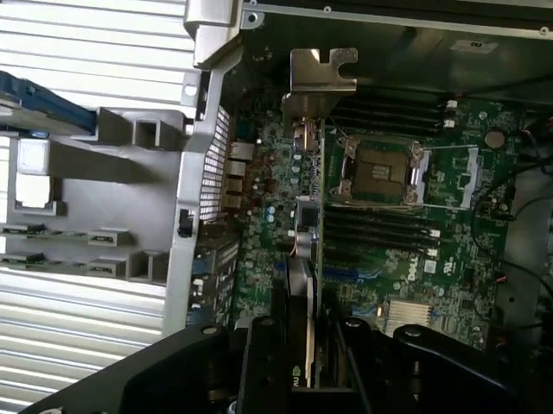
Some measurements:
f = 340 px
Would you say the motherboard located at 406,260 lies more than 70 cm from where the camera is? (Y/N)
N

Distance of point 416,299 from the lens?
Approx. 36.9 cm

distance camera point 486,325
Approx. 36.4 cm

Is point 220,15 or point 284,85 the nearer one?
Point 220,15

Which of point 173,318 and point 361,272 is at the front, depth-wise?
Point 173,318

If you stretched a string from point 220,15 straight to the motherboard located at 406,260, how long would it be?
Approx. 29.5 cm

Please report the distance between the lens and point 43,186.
Approx. 40.1 cm

